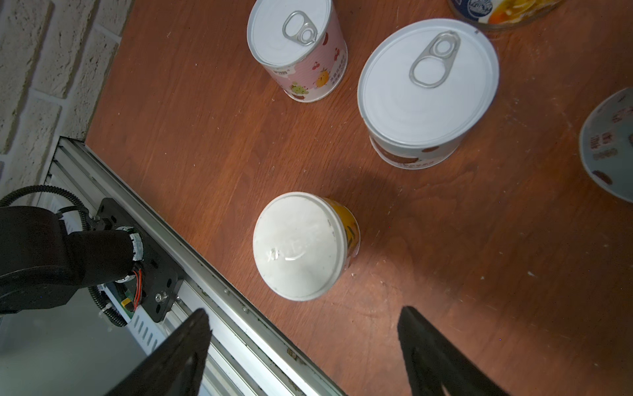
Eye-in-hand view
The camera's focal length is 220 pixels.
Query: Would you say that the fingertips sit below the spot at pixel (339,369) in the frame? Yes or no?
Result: No.
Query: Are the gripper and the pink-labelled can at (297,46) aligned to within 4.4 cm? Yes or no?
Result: No.
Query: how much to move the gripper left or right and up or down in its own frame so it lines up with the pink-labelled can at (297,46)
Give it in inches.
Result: Shift 0.1 in to the left and 4.1 in up.
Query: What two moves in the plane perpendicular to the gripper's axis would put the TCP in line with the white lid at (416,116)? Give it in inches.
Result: The in-plane displacement from the gripper axis to the white lid at (416,116) amounts to 2.8 in to the right and 2.6 in up.
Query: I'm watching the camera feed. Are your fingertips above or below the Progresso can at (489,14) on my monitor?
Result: The fingertips appear below the Progresso can at (489,14) in the shot.
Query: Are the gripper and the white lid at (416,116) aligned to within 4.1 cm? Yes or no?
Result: No.
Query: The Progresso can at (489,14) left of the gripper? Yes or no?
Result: No.
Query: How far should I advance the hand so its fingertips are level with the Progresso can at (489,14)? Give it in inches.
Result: Roughly 5.4 in ahead of the tips.
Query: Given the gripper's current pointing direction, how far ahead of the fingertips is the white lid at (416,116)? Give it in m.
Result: 0.079 m more.
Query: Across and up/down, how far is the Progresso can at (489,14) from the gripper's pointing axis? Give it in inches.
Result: Aligning the claw with the Progresso can at (489,14) in gripper coordinates takes 5.5 in to the right and 4.9 in up.
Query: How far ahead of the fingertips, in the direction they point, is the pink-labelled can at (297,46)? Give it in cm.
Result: Looks like 14.2 cm.
